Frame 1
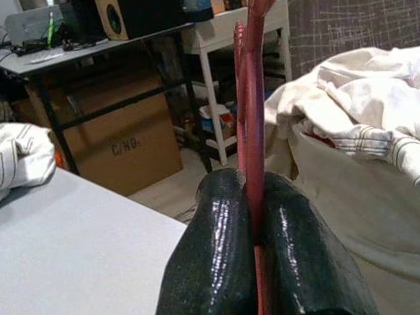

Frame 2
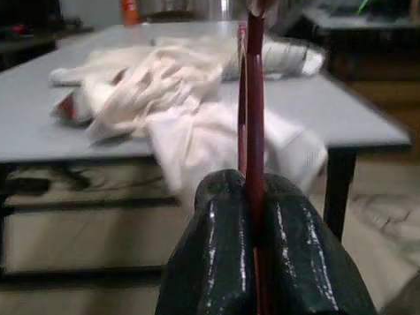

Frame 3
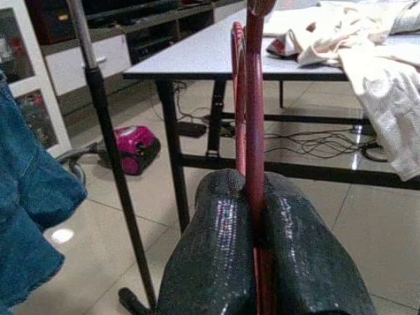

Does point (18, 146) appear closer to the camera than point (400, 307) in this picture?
Yep.
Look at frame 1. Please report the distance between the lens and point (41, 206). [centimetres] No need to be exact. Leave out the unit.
34
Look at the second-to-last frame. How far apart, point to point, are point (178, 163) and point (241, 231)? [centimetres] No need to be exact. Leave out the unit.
30
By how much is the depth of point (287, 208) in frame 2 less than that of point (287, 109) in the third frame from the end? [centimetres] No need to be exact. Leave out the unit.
31
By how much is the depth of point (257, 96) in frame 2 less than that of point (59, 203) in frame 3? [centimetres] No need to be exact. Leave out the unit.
60
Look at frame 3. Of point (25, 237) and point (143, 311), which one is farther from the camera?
point (143, 311)
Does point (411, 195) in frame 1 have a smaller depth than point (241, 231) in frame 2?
Nope.
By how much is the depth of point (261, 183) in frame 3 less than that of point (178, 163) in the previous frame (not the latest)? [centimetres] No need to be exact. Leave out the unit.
29
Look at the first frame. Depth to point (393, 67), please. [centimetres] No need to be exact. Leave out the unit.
34
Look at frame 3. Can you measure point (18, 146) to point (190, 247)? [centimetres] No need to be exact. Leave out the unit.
62
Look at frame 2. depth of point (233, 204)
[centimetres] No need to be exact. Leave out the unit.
8
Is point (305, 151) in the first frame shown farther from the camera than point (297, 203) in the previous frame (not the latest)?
Yep.
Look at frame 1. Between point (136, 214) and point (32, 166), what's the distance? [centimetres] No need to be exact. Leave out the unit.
16
